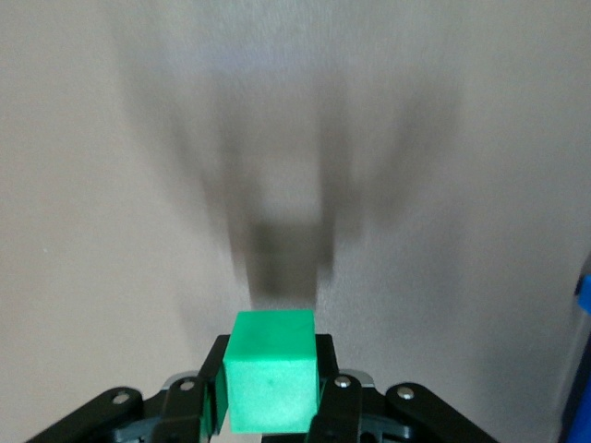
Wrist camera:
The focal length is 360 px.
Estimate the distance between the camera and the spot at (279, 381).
13 centimetres.
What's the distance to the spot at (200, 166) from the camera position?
16 centimetres.
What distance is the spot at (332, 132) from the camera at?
16 centimetres.
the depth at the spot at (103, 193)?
17 centimetres.
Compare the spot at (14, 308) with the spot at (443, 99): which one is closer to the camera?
The spot at (443, 99).
